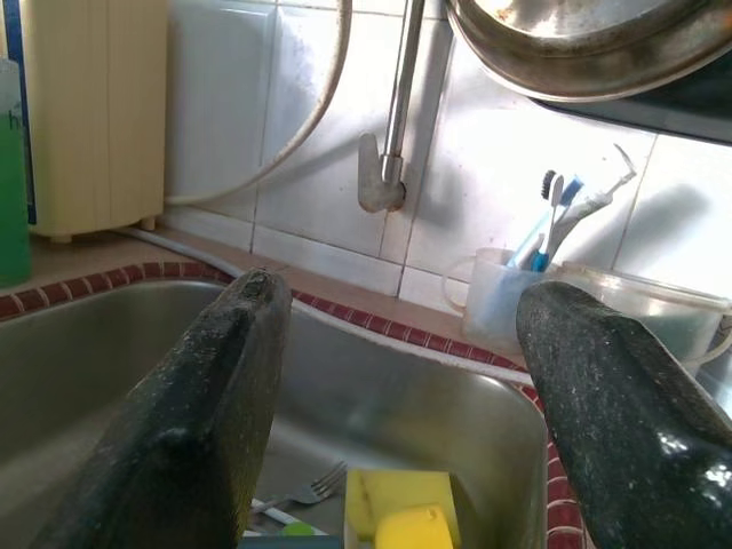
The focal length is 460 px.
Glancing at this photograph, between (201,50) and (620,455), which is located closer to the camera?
(620,455)

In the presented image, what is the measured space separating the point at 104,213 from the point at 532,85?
1.402ft

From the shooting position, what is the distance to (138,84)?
482 mm

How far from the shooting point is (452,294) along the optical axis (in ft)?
1.558

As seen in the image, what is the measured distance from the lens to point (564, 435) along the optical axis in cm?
8.0

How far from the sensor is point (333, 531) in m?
0.383

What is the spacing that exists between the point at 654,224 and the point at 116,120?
1.713 ft

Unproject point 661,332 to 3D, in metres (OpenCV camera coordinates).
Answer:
(0.204, 0.044, 0.310)

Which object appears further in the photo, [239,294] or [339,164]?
[339,164]

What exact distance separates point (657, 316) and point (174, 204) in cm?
51.9

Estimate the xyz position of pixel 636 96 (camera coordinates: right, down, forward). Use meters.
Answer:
(0.213, -0.133, 0.353)

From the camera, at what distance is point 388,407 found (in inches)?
16.79

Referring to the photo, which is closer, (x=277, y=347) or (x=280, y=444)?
(x=277, y=347)

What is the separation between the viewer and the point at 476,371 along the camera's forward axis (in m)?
0.377

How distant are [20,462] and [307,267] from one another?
310mm

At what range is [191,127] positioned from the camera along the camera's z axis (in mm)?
548

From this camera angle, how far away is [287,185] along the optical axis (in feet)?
1.707
